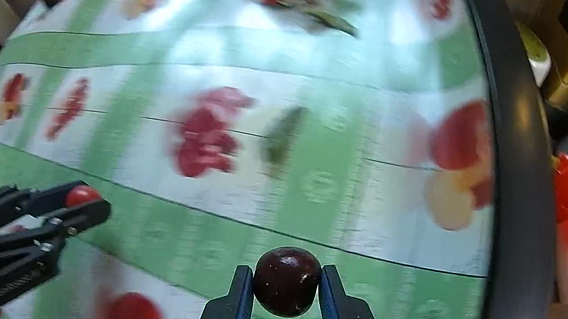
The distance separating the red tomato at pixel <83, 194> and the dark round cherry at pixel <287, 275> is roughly 16.4 cm.
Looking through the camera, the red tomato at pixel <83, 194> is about 17.9 cm away.
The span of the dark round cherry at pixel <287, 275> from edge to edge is 2.6 cm.
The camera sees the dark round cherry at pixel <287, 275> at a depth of 11.0 cm.
